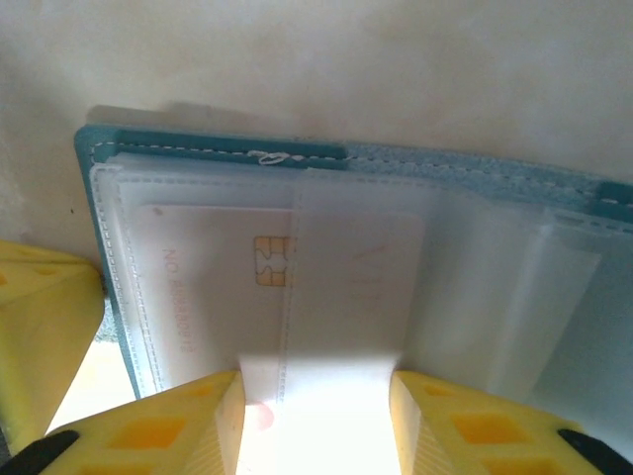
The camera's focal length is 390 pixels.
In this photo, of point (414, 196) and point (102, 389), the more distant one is point (102, 389).
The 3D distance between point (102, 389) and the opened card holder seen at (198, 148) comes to 0.097 m.
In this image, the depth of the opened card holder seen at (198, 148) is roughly 0.073 m.
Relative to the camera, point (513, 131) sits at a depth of 0.067 m.
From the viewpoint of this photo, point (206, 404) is 0.073 m away.
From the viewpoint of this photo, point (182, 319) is 0.086 m away.
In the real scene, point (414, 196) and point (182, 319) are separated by 0.056 m, point to point.
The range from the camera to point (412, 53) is 0.065 m.
